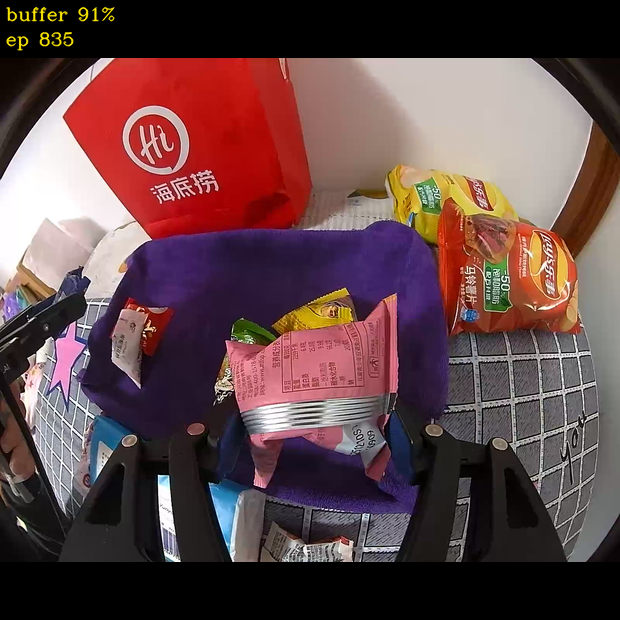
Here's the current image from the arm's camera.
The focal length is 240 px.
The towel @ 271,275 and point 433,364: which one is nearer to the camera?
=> point 433,364
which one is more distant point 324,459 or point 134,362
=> point 134,362
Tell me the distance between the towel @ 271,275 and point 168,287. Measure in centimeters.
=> 13.2 cm
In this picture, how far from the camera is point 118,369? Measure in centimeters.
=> 20.1 cm
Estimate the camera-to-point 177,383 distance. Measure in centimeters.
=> 19.1 cm
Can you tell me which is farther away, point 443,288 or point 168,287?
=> point 168,287
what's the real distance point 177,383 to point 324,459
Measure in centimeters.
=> 14.7 cm
